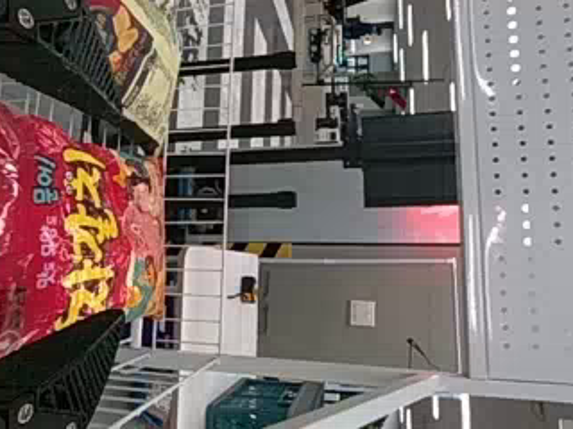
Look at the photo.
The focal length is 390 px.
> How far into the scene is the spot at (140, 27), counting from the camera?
It's 30.8 cm away.
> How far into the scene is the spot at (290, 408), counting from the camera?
It's 91.8 cm away.
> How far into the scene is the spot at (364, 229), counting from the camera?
It's 203.8 cm away.
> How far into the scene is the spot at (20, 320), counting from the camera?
It's 22.1 cm away.
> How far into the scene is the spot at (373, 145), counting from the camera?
It's 130.6 cm away.
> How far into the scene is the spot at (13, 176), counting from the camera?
It's 21.7 cm away.
